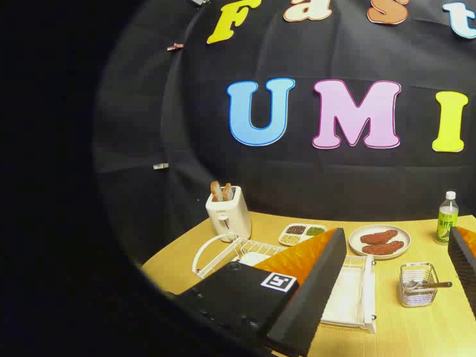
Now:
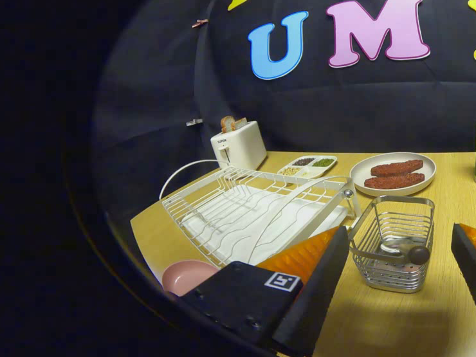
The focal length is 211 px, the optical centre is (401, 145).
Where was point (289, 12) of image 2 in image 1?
[275, 75]
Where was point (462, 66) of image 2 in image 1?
[422, 153]
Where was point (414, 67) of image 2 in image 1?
[385, 154]
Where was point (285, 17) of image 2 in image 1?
[271, 79]
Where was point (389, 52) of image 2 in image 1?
[366, 140]
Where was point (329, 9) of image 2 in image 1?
[316, 85]
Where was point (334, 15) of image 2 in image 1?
[321, 93]
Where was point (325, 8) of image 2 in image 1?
[313, 82]
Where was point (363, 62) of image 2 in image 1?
[343, 147]
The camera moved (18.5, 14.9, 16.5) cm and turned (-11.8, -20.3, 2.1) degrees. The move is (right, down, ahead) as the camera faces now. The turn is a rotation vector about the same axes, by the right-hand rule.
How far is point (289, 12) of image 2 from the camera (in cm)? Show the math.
In image 1: (275, 75)
Lens distortion: too large to triangulate
Estimated depth ≈ 58.2 cm
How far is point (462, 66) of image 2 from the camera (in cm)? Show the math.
In image 1: (422, 153)
Lens distortion: too large to triangulate
Estimated depth ≈ 61.0 cm
